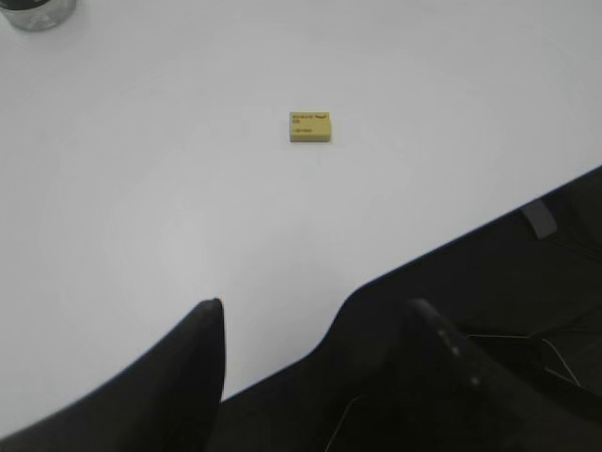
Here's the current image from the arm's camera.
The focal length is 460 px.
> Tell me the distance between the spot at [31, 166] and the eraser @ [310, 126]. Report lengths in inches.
8.2in
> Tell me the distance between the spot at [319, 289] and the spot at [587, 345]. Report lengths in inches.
38.9in
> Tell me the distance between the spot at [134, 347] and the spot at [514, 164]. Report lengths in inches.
12.0in
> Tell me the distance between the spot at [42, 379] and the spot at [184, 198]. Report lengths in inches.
5.7in
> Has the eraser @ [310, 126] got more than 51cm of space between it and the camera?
no
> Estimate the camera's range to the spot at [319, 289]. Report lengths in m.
0.318m
